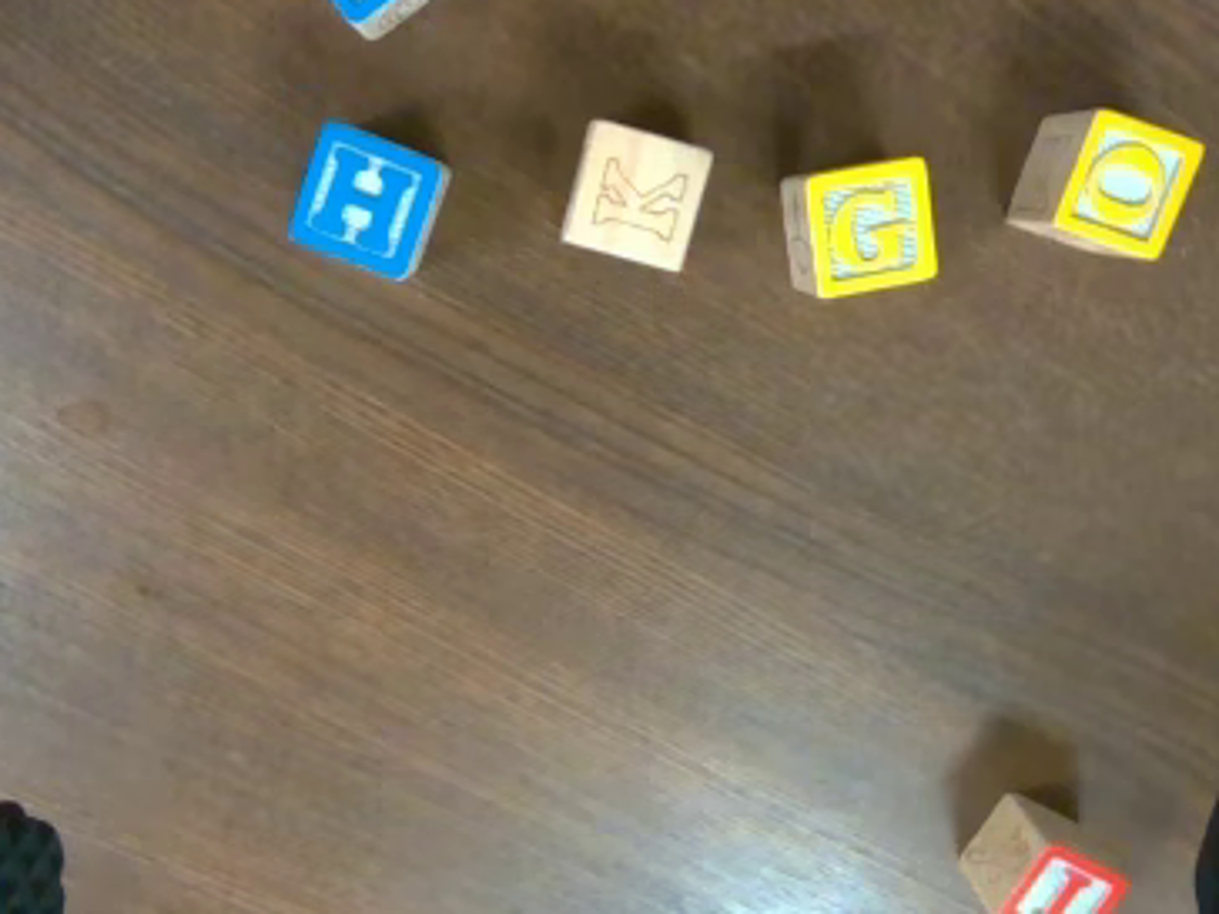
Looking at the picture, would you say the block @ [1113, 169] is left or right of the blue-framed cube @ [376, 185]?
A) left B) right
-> B
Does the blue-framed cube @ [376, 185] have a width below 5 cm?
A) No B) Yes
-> B
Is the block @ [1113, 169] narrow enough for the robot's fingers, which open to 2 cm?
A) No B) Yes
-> A
